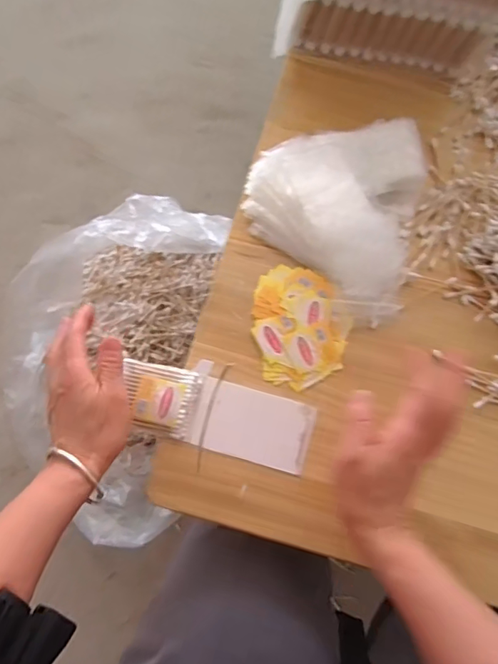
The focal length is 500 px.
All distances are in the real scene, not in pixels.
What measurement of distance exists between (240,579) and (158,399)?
0.184 m

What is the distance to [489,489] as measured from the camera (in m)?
0.446

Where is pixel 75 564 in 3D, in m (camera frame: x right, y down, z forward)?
(-0.275, 0.369, 0.799)

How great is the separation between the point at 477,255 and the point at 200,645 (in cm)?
41.7

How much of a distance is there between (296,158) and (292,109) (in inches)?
3.28

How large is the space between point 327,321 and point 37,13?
129.9cm

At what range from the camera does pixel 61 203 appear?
1007 mm

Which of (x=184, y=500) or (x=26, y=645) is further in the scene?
(x=184, y=500)

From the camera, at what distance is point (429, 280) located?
1.574 feet

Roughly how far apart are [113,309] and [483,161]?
57.0 cm

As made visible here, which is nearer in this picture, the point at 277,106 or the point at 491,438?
the point at 491,438

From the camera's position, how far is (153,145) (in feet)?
3.375

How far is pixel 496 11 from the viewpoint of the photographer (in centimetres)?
48.1

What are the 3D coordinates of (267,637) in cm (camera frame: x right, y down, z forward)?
(1.4, 24.2, 39.7)

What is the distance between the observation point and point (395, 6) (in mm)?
497

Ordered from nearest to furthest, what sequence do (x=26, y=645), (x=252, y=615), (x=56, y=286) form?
1. (x=26, y=645)
2. (x=252, y=615)
3. (x=56, y=286)

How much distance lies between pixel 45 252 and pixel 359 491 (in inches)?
25.13

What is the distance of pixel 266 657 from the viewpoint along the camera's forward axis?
389mm

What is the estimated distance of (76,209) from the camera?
1.005 metres

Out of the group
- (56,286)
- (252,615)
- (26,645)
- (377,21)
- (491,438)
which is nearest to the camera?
(26,645)

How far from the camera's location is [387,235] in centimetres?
47.1

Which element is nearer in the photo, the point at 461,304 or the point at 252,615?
the point at 252,615

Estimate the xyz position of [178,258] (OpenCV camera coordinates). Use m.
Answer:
(-0.123, -0.127, 0.879)
